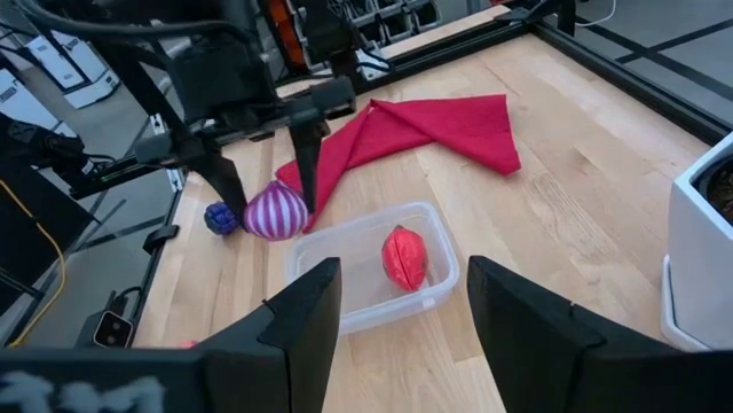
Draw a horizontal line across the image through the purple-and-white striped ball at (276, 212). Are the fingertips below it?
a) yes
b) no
a)
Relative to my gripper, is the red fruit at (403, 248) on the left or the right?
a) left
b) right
b)
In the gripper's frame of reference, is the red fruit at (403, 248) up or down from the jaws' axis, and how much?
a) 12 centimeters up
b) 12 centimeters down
b)
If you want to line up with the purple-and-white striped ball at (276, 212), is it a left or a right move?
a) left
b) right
a)
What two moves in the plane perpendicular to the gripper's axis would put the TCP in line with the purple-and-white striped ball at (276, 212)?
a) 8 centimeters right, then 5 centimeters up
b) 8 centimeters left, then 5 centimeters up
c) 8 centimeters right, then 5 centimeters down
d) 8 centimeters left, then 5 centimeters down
d)
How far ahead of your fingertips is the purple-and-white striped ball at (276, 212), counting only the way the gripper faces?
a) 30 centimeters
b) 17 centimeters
b)
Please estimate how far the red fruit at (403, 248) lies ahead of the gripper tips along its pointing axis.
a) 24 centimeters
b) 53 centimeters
a)
